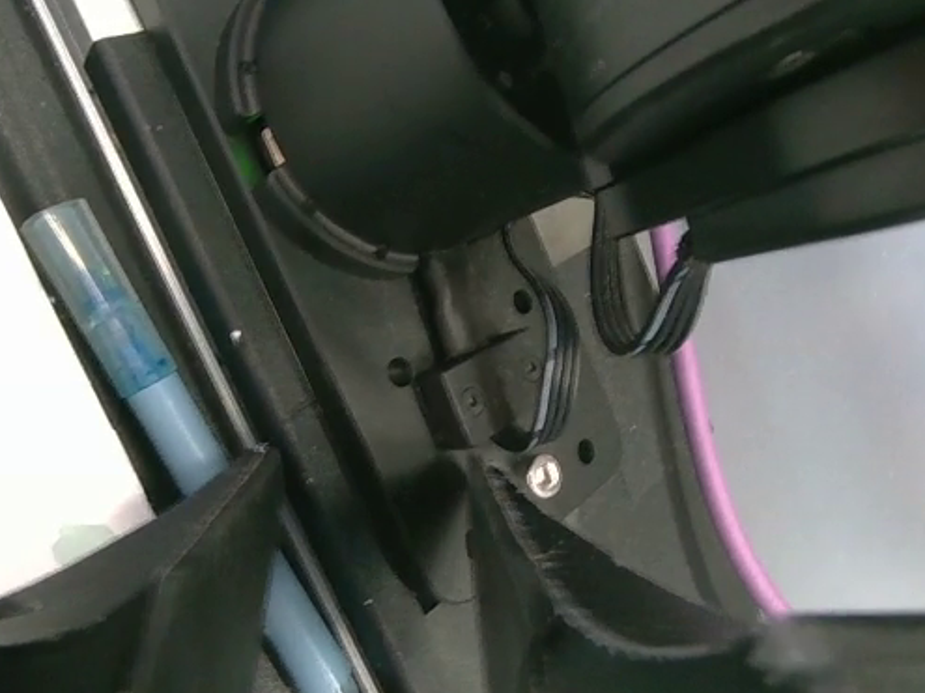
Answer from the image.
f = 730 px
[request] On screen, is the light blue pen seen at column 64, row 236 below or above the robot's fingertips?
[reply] In the camera image, the light blue pen seen at column 64, row 236 is above the robot's fingertips.
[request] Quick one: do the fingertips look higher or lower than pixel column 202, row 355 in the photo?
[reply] The fingertips are lower in the photo.
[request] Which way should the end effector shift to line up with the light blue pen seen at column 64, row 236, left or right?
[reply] left
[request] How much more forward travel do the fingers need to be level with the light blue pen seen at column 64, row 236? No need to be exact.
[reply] About 1 in along the axis.
